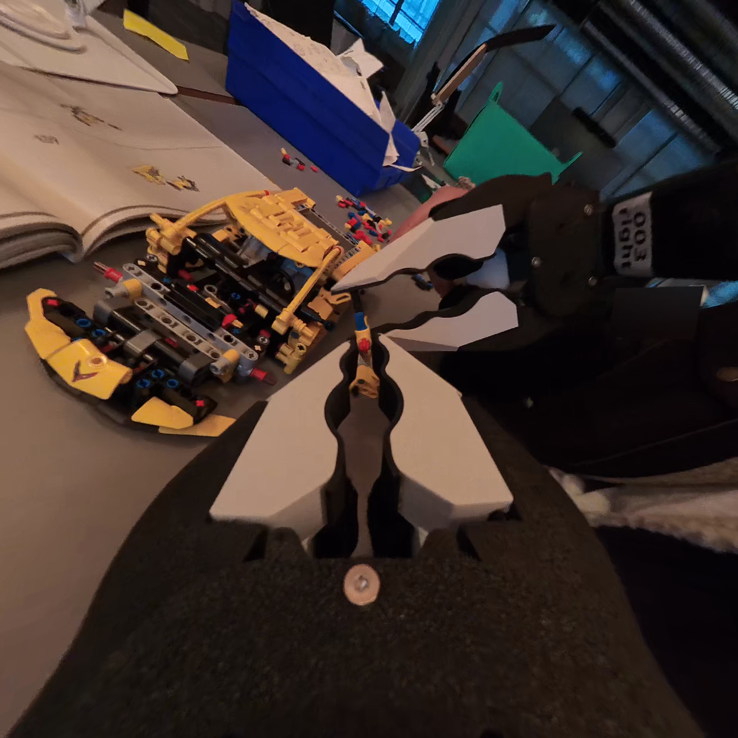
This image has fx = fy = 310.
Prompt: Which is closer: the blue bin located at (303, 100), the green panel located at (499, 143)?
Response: The blue bin.

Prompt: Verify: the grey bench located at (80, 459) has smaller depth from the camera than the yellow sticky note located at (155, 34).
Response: Yep.

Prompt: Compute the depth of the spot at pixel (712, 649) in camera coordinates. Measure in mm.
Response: 163 millimeters.

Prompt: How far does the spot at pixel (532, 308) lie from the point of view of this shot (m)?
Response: 0.185 meters.

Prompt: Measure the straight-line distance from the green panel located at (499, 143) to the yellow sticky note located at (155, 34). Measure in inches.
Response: 44.0 inches.

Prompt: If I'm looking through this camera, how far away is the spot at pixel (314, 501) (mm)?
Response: 67 millimeters.

